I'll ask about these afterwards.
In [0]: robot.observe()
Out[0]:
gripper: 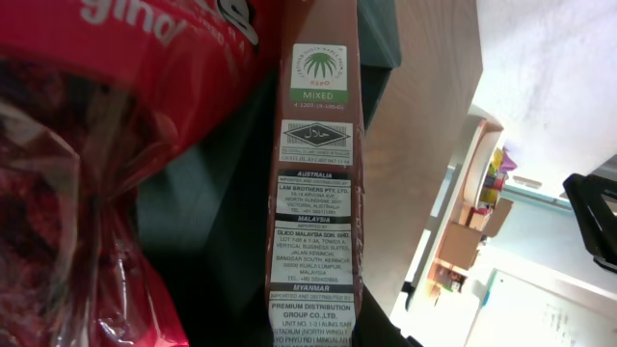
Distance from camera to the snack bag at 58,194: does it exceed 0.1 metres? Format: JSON {"value": false}
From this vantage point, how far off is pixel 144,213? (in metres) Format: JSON {"value_m": 0.160}
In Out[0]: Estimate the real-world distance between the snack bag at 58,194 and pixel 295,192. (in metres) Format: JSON {"value_m": 0.047}
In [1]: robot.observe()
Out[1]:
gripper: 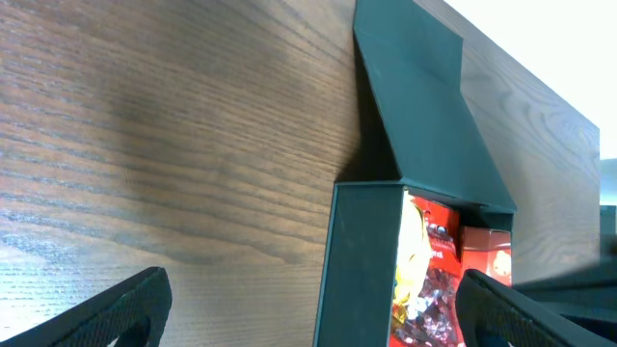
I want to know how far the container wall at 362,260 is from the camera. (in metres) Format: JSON {"value_m": 0.265}
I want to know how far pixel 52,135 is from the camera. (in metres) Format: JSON {"value_m": 0.185}
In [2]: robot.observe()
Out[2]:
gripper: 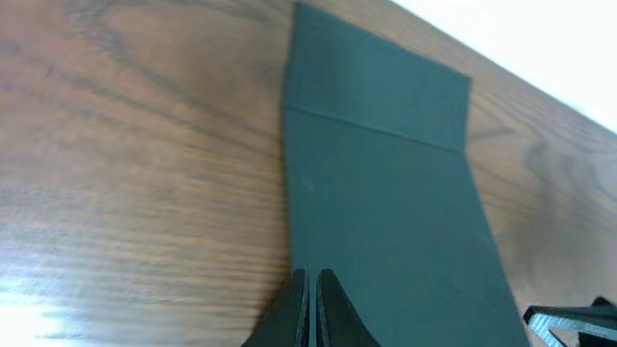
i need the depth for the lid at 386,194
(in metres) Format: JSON {"value_m": 0.241}
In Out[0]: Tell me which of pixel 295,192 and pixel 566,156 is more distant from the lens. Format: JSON {"value": "pixel 566,156"}
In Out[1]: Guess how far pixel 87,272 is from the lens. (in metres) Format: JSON {"value_m": 0.192}
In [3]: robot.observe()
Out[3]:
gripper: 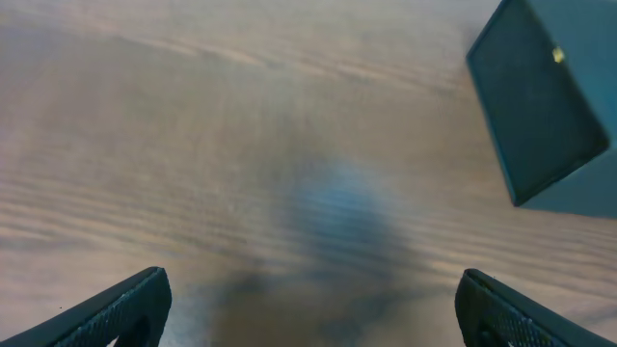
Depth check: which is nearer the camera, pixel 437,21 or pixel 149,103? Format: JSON {"value": "pixel 149,103"}
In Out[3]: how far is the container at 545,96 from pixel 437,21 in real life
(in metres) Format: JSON {"value_m": 0.195}
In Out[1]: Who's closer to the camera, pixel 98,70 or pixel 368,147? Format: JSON {"value": "pixel 98,70"}
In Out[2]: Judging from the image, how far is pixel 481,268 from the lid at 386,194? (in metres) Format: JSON {"value_m": 0.104}
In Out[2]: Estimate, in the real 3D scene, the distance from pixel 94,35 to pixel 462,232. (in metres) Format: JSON {"value_m": 0.292}
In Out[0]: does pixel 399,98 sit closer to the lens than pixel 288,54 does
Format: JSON {"value": false}
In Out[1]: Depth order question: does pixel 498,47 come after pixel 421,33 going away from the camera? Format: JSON {"value": true}
